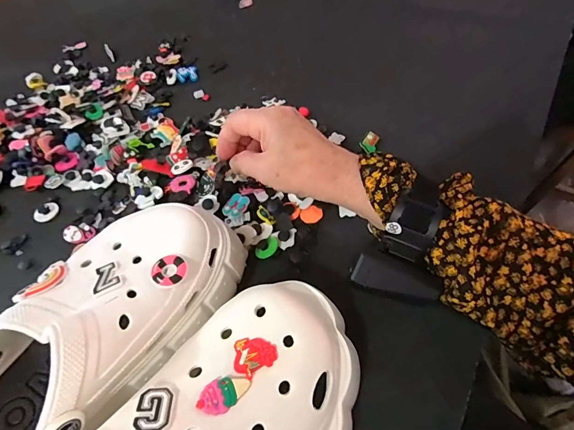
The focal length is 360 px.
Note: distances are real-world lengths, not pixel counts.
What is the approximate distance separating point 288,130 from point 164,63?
0.35m

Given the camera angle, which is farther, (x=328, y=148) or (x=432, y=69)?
(x=432, y=69)

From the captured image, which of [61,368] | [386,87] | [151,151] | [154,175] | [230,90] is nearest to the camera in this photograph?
[61,368]

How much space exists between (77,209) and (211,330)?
26.9 centimetres

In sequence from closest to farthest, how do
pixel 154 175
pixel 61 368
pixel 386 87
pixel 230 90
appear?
pixel 61 368 < pixel 154 175 < pixel 230 90 < pixel 386 87

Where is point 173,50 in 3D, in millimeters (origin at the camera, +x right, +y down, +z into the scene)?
(-171, -251, 565)

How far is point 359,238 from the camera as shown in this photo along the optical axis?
1.080 feet

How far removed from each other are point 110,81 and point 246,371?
47.7 cm

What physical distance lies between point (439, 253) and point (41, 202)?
42.6cm

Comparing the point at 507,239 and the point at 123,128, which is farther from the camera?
the point at 123,128

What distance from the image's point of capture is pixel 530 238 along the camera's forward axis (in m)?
0.25

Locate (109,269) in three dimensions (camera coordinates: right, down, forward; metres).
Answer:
(-0.122, 0.038, 0.260)

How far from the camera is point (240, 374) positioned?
0.704 feet

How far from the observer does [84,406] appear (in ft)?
0.73

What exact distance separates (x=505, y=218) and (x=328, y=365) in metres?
0.16

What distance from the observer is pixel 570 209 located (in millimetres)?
1144

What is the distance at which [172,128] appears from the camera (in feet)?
1.50

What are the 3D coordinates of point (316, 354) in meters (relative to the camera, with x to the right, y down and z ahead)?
(0.019, 0.090, 0.230)

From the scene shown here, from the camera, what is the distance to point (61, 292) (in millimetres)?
248

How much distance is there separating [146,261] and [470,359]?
9.98 inches

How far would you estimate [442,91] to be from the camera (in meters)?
0.54

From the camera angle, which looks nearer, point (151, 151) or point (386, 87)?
point (151, 151)

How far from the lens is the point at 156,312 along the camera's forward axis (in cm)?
24.6
